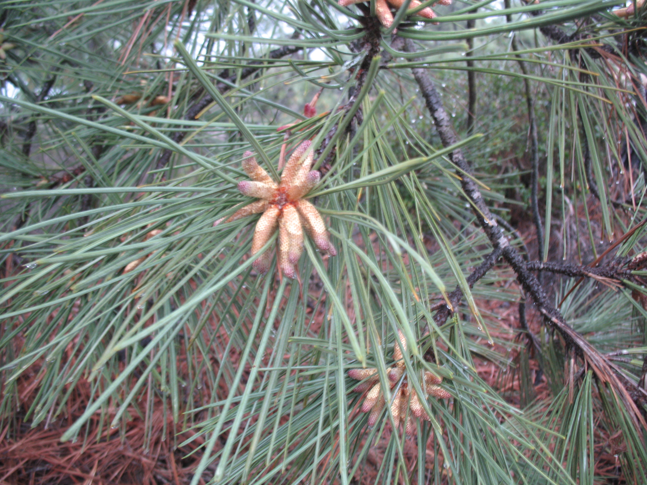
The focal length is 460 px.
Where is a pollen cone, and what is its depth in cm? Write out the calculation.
Location: (264, 236)
Endpoints: (257, 270), (272, 206)
Apparent span = √((272 − 257)² + (270 − 206)²) = 66 px
True span ≈ 2.8 cm
Depth = focal length × true span / apparent span = 460 × 2.8 / 66 = 19.5 cm
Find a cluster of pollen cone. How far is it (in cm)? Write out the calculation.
Location: (283, 210)
Endpoints: (290, 277), (295, 149)
Apparent span = √((295 − 290)² + (277 − 149)²) = 128 px
True span ≈ 5.5 cm
Depth = focal length × true span / apparent span = 460 × 5.5 / 128 = 19.8 cm
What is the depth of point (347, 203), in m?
0.257
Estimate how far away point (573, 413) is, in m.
0.268
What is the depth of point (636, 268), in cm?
27.4
